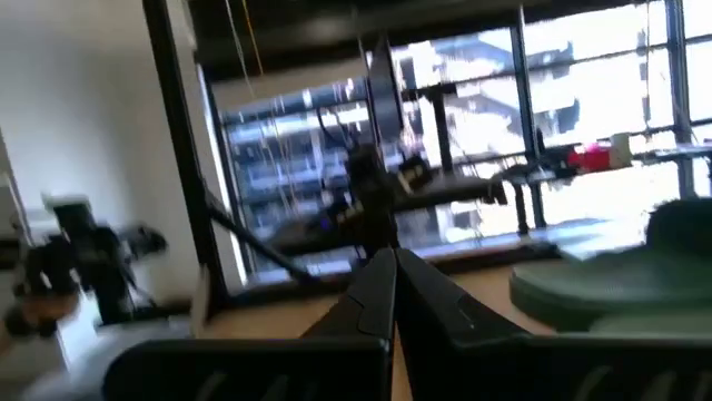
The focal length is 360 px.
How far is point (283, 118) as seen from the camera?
3374 mm

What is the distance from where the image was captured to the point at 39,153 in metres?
2.261

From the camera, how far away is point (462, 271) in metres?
0.773

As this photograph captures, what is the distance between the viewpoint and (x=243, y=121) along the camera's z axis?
337.8cm

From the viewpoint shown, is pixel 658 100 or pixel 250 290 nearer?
pixel 250 290

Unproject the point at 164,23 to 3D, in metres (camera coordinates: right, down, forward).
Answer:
(-0.375, -0.338, 0.672)

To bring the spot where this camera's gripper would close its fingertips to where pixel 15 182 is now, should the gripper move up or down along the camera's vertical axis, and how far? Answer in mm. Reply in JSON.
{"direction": "up", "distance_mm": 142}

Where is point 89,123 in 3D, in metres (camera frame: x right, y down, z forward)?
(-2.013, -0.588, 2.621)

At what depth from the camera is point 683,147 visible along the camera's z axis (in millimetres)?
2454

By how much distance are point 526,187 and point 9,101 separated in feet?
11.053

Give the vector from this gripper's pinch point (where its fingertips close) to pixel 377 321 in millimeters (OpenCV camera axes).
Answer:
(-8, 2, -46)

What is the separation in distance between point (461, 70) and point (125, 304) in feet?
10.856

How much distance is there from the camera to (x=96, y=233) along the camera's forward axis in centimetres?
72.9

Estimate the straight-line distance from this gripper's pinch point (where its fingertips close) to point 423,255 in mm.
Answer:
757

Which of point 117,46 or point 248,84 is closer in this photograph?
point 117,46

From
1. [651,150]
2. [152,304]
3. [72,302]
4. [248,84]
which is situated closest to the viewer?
[72,302]

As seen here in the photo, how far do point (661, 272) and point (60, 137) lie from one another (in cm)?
315.7

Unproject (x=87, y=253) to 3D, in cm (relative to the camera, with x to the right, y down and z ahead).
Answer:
(-54.5, 10.0, 70.5)

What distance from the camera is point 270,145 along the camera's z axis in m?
3.415

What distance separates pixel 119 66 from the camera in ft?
9.282

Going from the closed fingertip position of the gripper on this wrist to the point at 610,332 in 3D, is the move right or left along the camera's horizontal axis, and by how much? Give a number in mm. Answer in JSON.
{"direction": "right", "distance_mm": 111}

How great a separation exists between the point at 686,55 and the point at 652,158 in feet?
5.655

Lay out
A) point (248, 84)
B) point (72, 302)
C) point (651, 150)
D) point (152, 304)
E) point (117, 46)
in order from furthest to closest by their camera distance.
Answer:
point (248, 84)
point (117, 46)
point (651, 150)
point (152, 304)
point (72, 302)

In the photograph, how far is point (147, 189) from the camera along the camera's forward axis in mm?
2951

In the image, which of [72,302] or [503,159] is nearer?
[72,302]

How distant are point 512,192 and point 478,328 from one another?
9.479 feet

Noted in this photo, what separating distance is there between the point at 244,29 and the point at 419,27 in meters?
1.598
